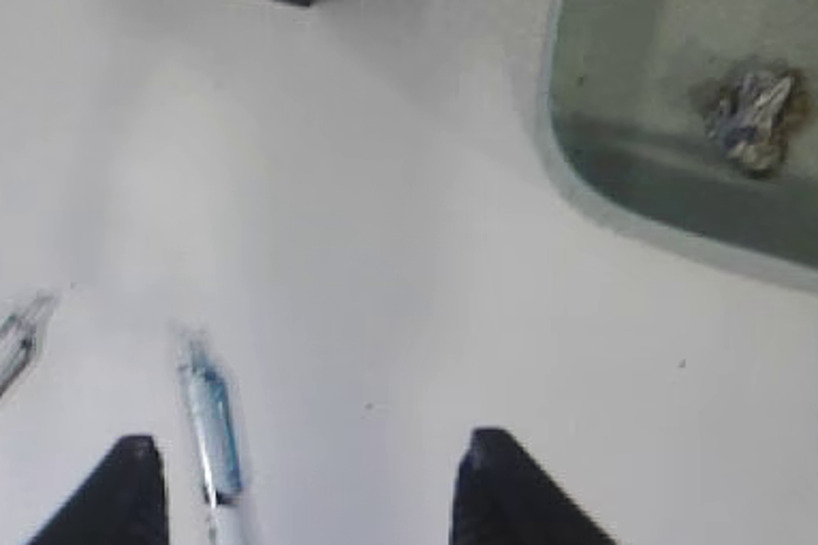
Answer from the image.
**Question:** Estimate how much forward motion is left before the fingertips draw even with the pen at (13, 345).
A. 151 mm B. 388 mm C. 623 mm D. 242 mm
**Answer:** D.

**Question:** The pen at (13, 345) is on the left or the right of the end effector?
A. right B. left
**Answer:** B.

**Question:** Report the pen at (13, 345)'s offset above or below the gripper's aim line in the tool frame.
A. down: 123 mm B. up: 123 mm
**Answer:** A.

